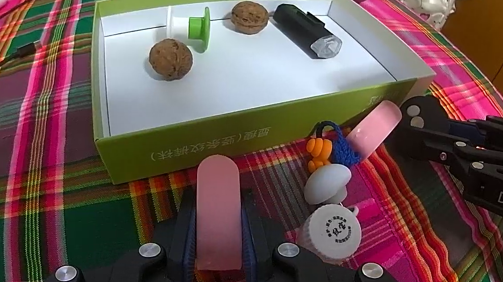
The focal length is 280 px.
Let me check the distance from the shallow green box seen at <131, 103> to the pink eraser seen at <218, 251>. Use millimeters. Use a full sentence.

The direct distance between the shallow green box seen at <131, 103> and the pink eraser seen at <218, 251> works out to 106 mm.

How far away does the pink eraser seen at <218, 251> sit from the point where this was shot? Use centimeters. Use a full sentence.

The depth of the pink eraser seen at <218, 251> is 9.4 cm.

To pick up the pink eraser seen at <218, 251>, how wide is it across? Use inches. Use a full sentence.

The true width of the pink eraser seen at <218, 251> is 0.7 in.

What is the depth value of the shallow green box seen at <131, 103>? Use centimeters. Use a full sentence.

Along the camera's viewing axis, the shallow green box seen at <131, 103> is 16.3 cm out.

